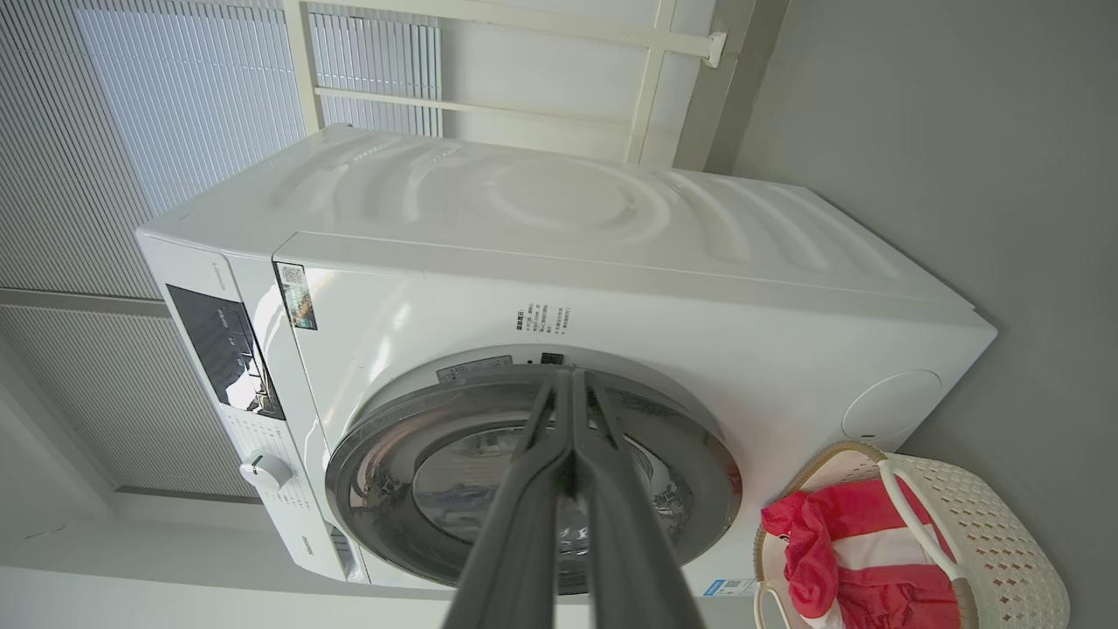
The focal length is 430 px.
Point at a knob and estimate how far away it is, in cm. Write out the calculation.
Position in the image: (265, 470)
Edges: (248, 456), (281, 486)
Size in pixels = sqrt((281 - 248)**2 + (486 - 456)**2) = 45 px
Real size ~ 5.6 cm
Distance = focal length * real size / size in pixels = 430 * 5.6 / 45 = 53.5 cm
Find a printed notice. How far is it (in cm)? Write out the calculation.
Position in the image: (545, 317)
Edges: (516, 316), (569, 322)
Size in pixels = sqrt((569 - 516)**2 + (322 - 316)**2) = 53 px
Real size ~ 5.1 cm
Distance = focal length * real size / size in pixels = 430 * 5.1 / 53 = 41.4 cm
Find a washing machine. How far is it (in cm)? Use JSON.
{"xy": [402, 272], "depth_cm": 38.4}
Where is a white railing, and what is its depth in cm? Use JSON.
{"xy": [653, 38], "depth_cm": 107.5}
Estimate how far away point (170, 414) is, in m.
1.868
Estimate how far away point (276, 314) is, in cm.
41.0
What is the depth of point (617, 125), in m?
1.243
